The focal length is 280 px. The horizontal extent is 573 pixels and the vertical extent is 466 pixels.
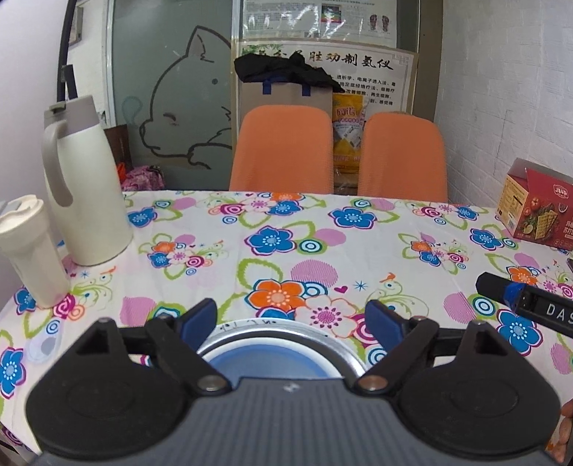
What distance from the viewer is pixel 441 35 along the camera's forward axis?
3.229 feet

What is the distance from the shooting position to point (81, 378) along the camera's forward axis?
48mm

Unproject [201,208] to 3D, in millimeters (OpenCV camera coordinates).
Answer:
(-168, -48, 523)

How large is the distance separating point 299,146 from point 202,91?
805 millimetres

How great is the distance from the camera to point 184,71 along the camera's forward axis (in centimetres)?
126.0

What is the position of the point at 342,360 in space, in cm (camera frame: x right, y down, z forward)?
(4.1, 9.3, 18.1)

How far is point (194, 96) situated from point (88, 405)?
1.60 m

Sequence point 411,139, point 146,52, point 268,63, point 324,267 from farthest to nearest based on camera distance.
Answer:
1. point 146,52
2. point 268,63
3. point 411,139
4. point 324,267

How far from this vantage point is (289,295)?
1.085 ft

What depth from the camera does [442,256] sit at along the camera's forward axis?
15.64 inches

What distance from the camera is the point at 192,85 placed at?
51.45 inches

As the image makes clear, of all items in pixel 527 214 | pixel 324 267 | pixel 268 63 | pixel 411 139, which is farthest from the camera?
pixel 268 63

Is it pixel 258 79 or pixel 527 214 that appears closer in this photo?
pixel 527 214

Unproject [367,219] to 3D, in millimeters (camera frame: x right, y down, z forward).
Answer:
(152, -25, 495)

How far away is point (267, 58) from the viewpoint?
1.09m

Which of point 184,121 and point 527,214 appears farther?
point 184,121

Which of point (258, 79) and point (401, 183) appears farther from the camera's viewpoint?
point (258, 79)

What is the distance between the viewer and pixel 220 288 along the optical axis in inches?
13.36

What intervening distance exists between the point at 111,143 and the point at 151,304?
1.46 m

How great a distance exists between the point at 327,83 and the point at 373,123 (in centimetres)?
33.5

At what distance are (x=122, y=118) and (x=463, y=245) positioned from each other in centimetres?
184.4

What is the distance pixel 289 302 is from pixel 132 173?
1.50 metres

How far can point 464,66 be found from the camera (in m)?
0.86
